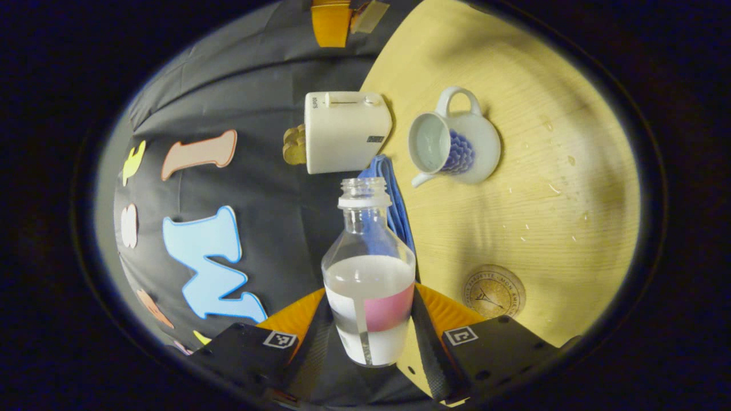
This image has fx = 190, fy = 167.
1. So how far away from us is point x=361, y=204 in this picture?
96 mm
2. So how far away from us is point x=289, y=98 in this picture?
450 mm
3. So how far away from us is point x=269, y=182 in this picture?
425 mm
